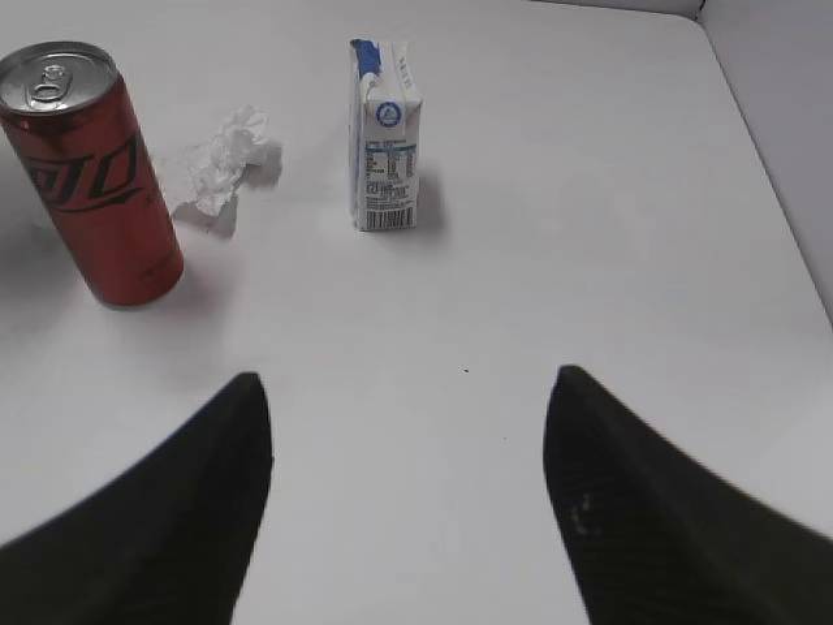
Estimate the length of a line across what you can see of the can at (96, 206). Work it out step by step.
Actual size ≈ 14.4 cm
Edges: (42, 43), (130, 305)
Size in pixels = √((130 - 42)² + (305 - 43)²) = 276 px
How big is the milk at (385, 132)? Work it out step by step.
Actual size ≈ 11.6 cm
Edges: (385, 42), (385, 229)
Size in pixels = 229 - 42 = 187 px
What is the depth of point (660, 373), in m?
0.378
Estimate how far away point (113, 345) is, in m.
0.360
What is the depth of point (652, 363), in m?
0.382
